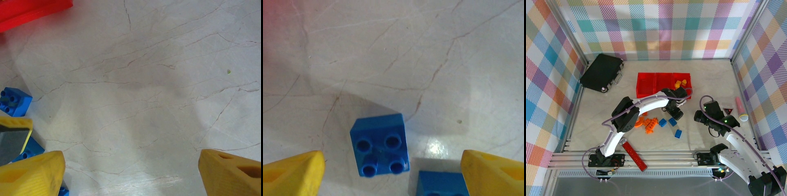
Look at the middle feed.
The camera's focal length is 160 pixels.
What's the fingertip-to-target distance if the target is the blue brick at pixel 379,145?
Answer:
11 millimetres
